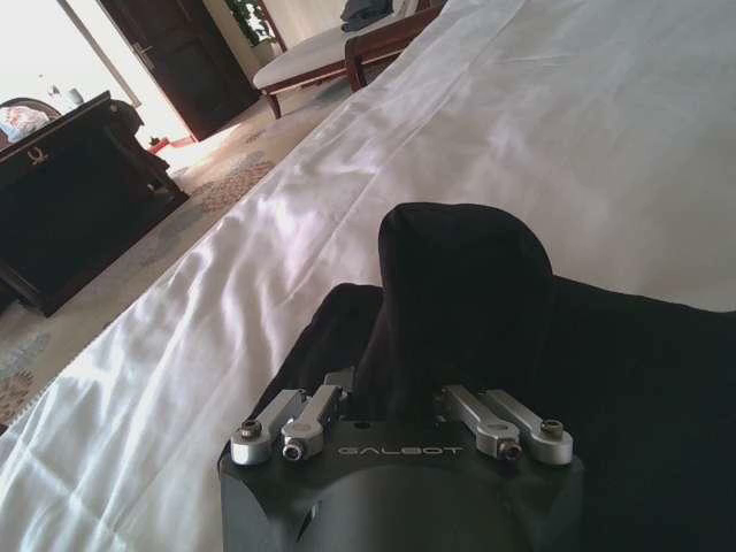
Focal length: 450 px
Looking at this photo, is point 324,152 or point 150,511 farther from where the picture was taken? Answer in a sentence. -> The farther one is point 324,152.
I'd like the distance from the camera to point 112,330. Tell me briefly. -> 20.2in or so.
How far away from the viewer does point 680,174 sit? Tell me briefly. -> Depth: 12.5in.
